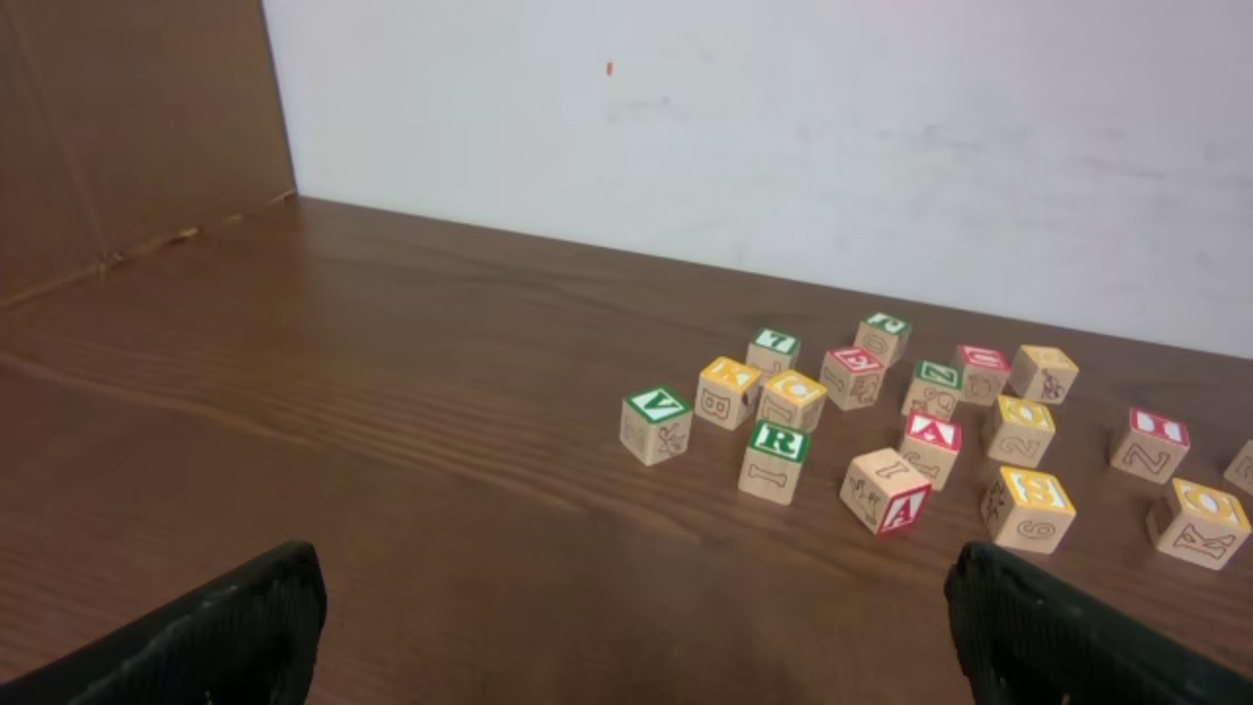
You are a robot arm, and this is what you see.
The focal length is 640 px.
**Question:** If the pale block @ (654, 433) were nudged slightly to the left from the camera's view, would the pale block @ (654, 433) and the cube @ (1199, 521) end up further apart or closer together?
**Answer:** Further apart

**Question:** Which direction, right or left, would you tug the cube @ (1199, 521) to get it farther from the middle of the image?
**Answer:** Right

